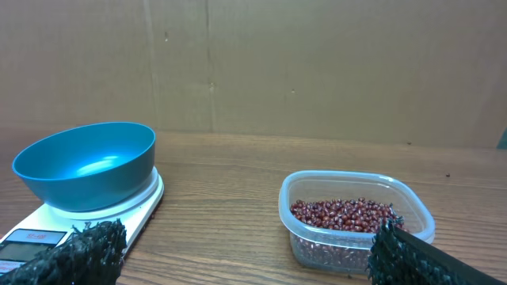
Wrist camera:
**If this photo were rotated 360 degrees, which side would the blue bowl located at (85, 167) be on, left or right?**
Left.

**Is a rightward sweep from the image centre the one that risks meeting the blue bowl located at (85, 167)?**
No.

